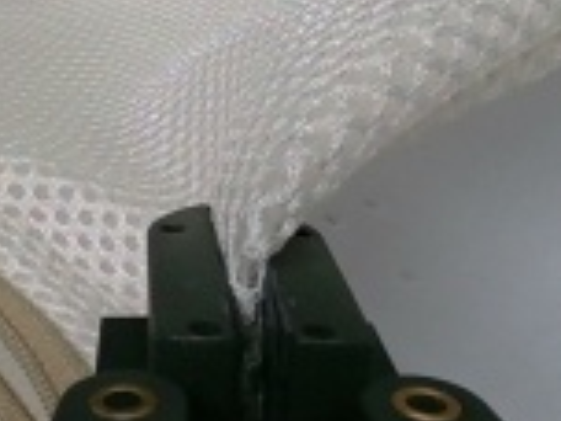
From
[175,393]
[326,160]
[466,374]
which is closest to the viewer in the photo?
[175,393]

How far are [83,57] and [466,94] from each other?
11.4cm

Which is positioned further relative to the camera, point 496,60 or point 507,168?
point 507,168

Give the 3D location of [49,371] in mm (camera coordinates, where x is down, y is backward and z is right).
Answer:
(20, -96, -29)

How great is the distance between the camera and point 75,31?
8.15 inches

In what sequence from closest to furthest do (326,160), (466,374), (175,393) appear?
1. (175,393)
2. (326,160)
3. (466,374)

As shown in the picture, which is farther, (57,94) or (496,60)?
(57,94)

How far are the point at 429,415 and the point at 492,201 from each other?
133mm

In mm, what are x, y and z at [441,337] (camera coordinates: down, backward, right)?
(27, -178, 34)

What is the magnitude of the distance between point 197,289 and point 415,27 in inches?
1.96

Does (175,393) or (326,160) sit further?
(326,160)

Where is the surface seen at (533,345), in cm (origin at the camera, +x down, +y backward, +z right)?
(2.8, -17.7, 5.2)

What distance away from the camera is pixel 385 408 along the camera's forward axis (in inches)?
2.80

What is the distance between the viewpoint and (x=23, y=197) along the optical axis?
11.9 cm

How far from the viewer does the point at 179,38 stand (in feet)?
0.677

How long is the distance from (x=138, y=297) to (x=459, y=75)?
51 millimetres

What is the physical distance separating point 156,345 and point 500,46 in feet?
0.203

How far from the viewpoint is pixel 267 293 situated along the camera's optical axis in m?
0.091

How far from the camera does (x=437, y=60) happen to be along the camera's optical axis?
0.107 meters

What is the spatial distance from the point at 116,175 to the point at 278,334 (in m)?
0.063

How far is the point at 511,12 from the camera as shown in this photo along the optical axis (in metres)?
0.112

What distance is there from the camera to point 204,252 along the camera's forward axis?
94mm

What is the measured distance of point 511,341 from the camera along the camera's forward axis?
178 millimetres
